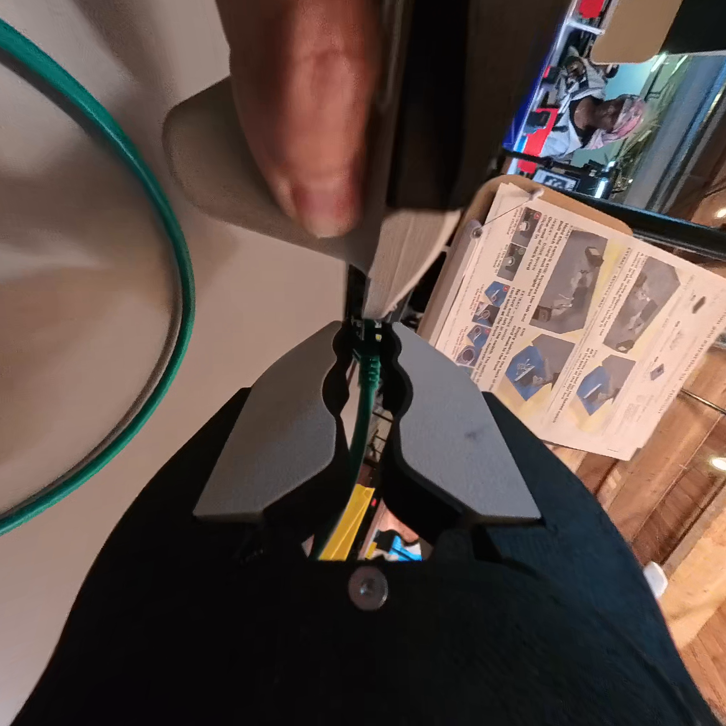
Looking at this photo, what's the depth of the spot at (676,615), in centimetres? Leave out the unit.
287.6
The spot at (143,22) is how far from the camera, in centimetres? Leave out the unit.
11.6
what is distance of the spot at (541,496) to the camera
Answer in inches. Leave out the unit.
2.7
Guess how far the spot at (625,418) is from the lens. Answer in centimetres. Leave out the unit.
53.3
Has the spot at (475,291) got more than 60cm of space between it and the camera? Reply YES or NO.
NO.
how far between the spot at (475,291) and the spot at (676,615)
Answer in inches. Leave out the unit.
163.7
